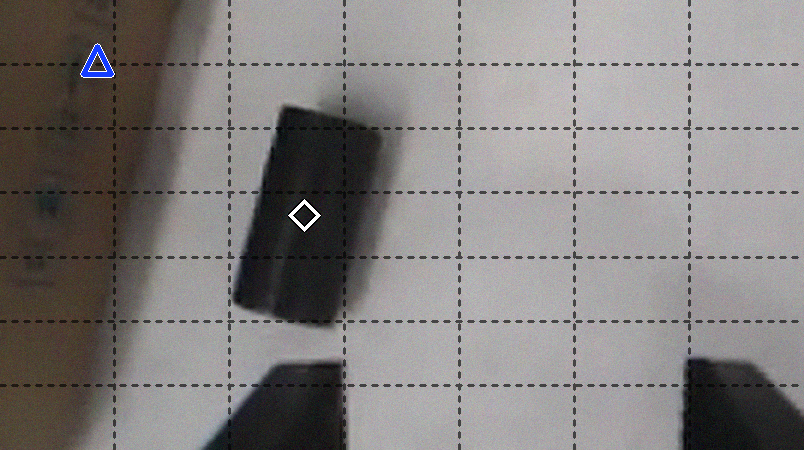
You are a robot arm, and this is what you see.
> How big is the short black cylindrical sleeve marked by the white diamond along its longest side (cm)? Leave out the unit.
3.4
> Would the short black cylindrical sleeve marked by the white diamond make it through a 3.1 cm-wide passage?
yes
